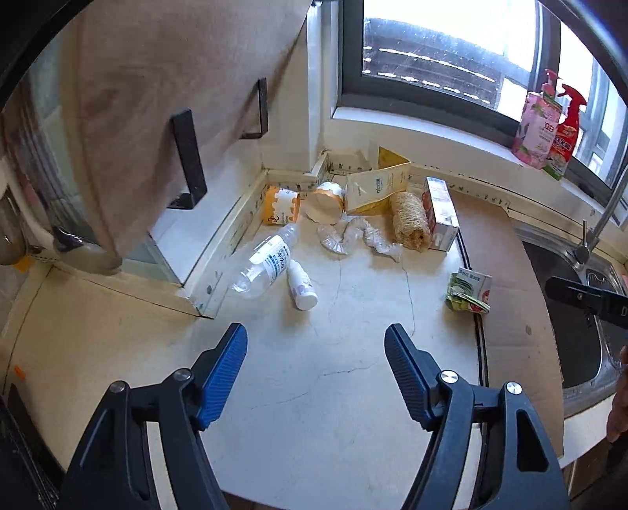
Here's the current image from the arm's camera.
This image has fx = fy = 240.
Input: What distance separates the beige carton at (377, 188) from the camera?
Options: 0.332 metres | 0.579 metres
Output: 0.332 metres
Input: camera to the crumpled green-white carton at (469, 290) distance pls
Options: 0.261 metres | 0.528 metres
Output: 0.261 metres
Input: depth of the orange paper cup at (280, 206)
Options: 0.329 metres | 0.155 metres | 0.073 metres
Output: 0.329 metres
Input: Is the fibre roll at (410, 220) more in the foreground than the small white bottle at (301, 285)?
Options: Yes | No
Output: No
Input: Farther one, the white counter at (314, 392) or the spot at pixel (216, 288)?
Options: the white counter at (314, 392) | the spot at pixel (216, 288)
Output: the spot at pixel (216, 288)
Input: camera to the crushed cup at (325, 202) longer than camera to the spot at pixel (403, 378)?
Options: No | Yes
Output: Yes
